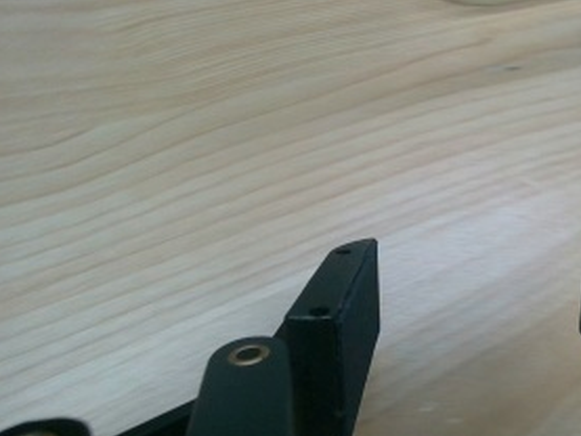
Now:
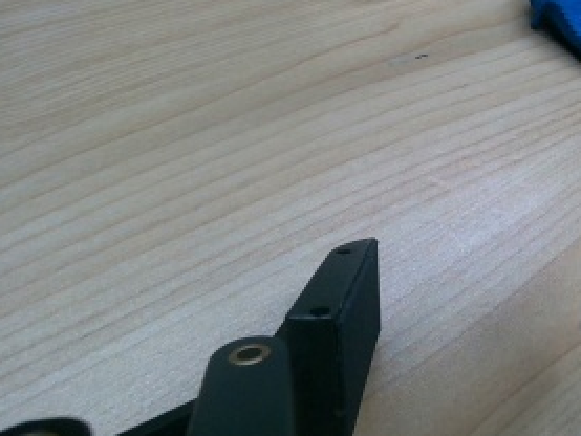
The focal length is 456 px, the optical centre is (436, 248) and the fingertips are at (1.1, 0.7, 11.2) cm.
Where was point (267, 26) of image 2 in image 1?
[375, 28]
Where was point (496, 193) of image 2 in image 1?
[578, 197]
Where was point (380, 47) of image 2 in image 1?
[475, 57]
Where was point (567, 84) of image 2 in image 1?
out of view
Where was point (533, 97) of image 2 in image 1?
out of view
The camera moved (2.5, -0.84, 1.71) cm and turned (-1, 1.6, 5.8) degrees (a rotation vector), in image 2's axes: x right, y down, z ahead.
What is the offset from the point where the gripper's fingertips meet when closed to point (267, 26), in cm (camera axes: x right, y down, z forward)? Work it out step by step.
Same point in image 1: (375, 28)
Lens distortion: small
Without the rotation = (375, 28) rotated by (1, -1.6, -5.8) degrees = (339, 25)
Shift in x = 339 − 267 = 72 px
Pixels from centre = 339 − 436 = -97 px
Depth = (focal length × move right − pixels from centre × move ahead) ÷ shift = (456 × 2.5 − (-97) × 1.71) ÷ 72 = (1140 − (-165.87)) ÷ 72 = 1305.87 ÷ 72 = 18.1 cm
Right of the camera = (x − centre x) × depth ÷ focal length = (267 − 436) × 18.1 ÷ 456 = -6.7 cm
Down from the camera = (y − centre y) × depth ÷ focal length = (26 − 248) × 18.1 ÷ 456 = -8.8 cm
Offset = (right, down, depth) − fingertips = (-6.7, -8.8, 18.1) − (1.1, 0.7, 11.2) = (-7.8, -9.5, 6.9) cm
Between the fingers? no
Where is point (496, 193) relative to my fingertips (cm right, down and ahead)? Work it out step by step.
Same point in image 1: (578, 197)
Lens distortion: small
Without the rotation = (578, 197) rotated by (1, -1.6, -5.8) degrees = (558, 176)
Shift in x = 558 − 496 = 62 px
Pixels from centre = 558 − 436 = 122 px
Depth = (focal length × move right − pixels from centre × move ahead) ÷ shift = (456 × 2.5 − 122 × 1.71) ÷ 62 = (1140 − 208.62) ÷ 62 = 931.38 ÷ 62 = 15.0 cm
Right of the camera = (x − centre x) × depth ÷ focal length = (496 − 436) × 15.0 ÷ 456 = 2.0 cm
Down from the camera = (y − centre y) × depth ÷ focal length = (193 − 248) × 15.0 ÷ 456 = -1.8 cm
Offset = (right, down, depth) − fingertips = (2.0, -1.8, 15.0) − (1.1, 0.7, 11.2) = (0.9, -2.5, 3.8) cm
Between the fingers? no
